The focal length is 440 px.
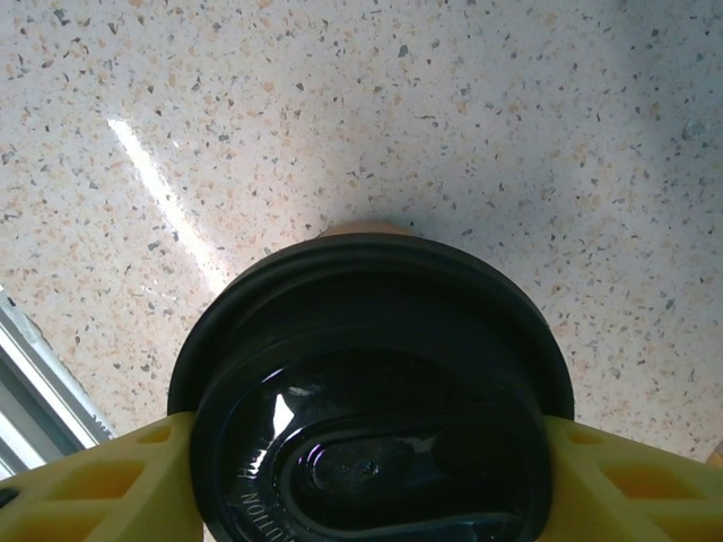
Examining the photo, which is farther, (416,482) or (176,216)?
(176,216)

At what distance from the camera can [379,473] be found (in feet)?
0.28

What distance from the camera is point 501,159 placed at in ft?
0.57

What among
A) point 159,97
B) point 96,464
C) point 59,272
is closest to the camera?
point 96,464

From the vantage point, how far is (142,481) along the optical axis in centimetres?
6.6

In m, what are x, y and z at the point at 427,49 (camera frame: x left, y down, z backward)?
(-0.023, -0.083, -0.160)

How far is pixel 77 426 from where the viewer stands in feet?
0.68

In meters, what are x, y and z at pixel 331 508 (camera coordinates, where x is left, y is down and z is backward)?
(0.006, 0.046, -0.088)

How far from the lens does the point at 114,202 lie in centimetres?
17.6

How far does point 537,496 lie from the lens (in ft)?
0.27

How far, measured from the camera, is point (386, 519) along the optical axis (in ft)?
0.29

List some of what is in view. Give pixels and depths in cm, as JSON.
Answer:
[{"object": "black lid", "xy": [373, 339], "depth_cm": 7.5}]

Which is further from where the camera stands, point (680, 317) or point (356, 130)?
point (680, 317)

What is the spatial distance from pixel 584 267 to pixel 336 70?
0.422 feet

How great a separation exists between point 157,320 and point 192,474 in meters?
0.12

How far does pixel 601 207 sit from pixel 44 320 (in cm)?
24.1

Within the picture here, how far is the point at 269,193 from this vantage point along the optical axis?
0.576 ft

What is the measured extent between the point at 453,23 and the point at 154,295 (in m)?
0.16
